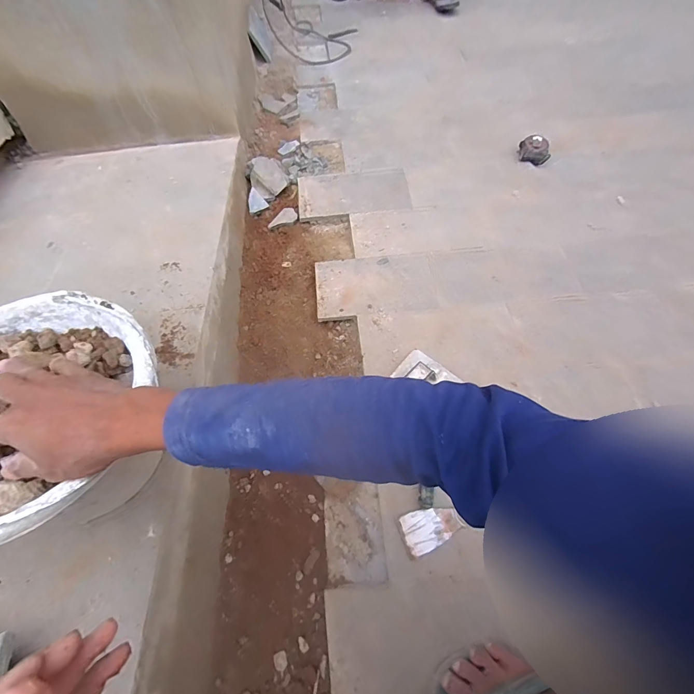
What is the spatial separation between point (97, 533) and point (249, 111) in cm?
113.0

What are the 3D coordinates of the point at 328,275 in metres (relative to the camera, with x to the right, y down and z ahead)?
(-0.041, -0.157, 0.804)

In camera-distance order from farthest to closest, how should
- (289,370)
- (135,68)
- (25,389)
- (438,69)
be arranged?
(438,69) > (135,68) > (289,370) > (25,389)

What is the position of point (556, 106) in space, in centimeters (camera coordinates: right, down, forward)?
(59.8, -68.7, 104.9)

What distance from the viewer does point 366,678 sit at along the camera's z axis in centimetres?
47.7

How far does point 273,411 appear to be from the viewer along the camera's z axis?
0.830 feet

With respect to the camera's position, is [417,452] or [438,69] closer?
[417,452]

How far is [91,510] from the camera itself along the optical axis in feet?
1.381

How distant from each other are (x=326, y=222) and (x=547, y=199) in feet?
1.763

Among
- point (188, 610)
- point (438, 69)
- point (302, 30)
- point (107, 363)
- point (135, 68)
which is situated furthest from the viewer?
point (302, 30)

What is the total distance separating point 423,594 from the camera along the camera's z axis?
0.520 metres

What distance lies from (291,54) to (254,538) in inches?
59.10

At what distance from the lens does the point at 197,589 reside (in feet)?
1.567

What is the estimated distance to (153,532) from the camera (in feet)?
1.357

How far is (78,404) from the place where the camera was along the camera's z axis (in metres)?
0.276

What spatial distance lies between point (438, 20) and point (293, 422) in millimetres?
1718

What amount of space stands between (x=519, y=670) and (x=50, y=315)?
2.273 feet

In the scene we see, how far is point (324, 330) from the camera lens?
0.773 metres

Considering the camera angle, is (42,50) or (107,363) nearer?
(107,363)

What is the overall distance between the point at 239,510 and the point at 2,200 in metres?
0.896

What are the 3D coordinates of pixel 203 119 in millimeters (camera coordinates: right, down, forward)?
(-364, -579, 934)

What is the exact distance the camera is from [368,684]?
47.5 cm

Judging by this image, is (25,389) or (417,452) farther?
(25,389)
